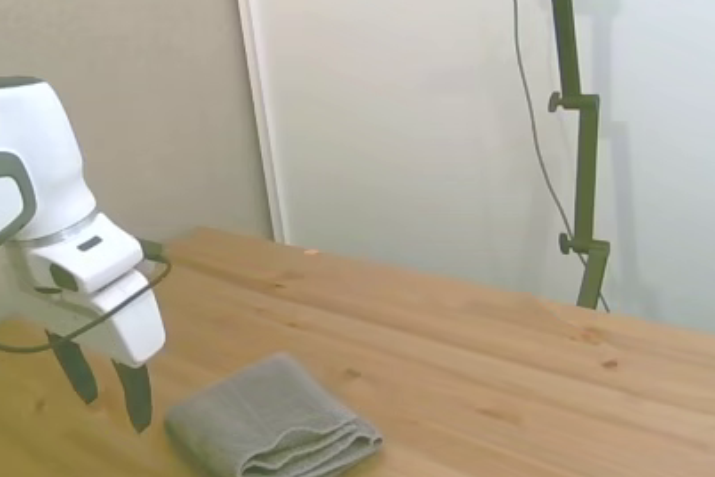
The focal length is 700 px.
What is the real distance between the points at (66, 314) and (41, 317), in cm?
5.5
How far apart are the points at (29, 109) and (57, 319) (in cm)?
21.6
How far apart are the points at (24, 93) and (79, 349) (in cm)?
28.9
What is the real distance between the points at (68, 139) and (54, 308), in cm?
17.3
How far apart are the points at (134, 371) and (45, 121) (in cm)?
24.4
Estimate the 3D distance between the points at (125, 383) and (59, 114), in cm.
25.3
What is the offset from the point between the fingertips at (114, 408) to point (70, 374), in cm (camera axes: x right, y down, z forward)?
-4.8, -3.1, 0.9
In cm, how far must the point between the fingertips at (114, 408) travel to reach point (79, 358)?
6.2
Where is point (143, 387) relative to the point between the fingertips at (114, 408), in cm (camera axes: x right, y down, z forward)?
3.9, -3.6, -4.4
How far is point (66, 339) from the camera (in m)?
0.70
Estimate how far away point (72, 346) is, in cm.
70.8
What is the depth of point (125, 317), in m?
0.59
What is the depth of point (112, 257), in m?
0.59
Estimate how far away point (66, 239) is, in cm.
60.2
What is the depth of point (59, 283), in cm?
59.5
